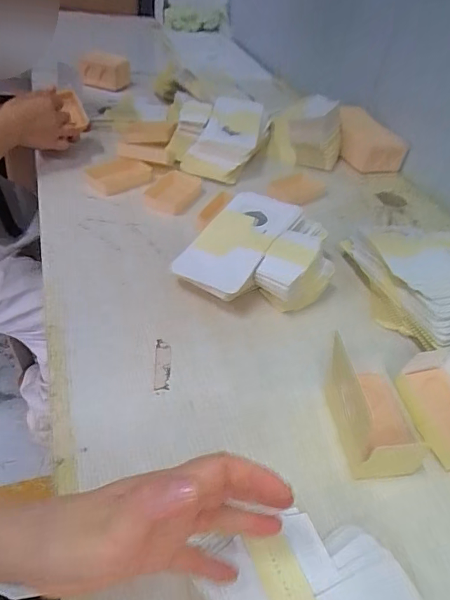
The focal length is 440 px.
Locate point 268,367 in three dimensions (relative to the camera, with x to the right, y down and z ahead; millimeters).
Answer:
(47, 73, 472)

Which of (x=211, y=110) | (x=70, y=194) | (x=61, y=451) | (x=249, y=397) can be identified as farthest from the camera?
(x=211, y=110)

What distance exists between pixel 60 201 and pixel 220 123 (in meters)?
0.317

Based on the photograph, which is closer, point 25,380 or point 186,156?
point 186,156

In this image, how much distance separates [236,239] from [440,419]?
0.309m

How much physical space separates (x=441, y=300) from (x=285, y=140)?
472 mm

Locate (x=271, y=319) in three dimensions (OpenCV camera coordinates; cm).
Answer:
(5.5, 2.3, 52.5)

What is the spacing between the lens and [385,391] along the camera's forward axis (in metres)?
0.449

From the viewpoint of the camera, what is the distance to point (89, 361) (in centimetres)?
46.5

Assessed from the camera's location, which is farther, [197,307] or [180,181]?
[180,181]

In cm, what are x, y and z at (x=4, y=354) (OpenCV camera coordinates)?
(-67.4, 16.6, 133.6)

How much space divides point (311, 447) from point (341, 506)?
2.18 inches

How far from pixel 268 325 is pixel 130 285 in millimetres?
184

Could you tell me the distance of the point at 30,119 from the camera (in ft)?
2.189

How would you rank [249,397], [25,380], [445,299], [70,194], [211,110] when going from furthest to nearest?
[25,380] > [211,110] > [70,194] > [445,299] > [249,397]

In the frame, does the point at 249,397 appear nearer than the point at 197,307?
Yes

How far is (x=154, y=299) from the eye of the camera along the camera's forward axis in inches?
21.32

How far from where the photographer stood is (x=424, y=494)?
1.298ft

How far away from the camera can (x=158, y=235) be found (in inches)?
25.27

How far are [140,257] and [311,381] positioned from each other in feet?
0.939

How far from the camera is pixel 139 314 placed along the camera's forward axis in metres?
0.522

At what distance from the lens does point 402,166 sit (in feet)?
2.809

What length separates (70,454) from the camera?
1.271 ft
